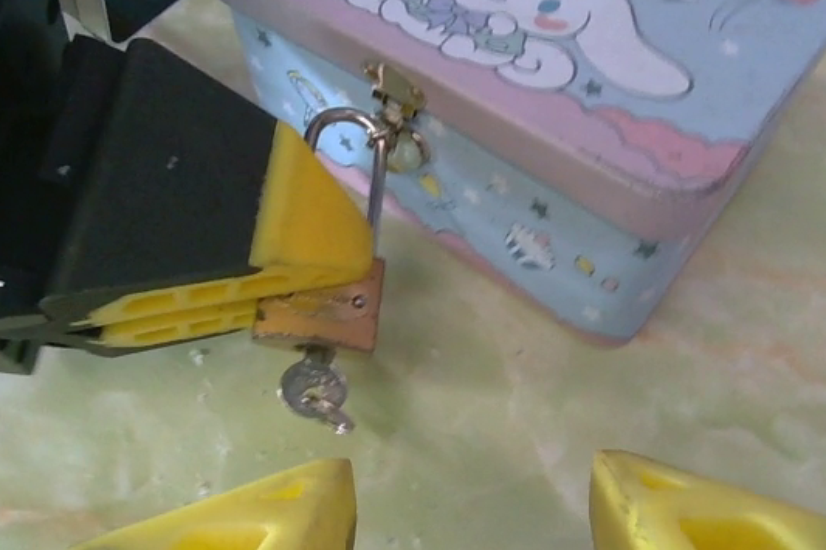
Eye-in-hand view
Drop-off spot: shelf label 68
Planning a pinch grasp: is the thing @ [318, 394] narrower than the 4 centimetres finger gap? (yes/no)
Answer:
Yes.
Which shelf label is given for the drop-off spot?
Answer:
Shelf label 68
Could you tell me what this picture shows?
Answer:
A black and yellow gripper holds a brass padlock with keys in it beside a pastel cartoon-decorated box on a greenish marbled surface, with another pair of yellow gripper fingers in the foreground.
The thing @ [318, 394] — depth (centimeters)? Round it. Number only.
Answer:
14
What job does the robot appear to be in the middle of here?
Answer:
Handling a padlock on a box
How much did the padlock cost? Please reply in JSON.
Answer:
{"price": null, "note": "can't tell from the photo"}
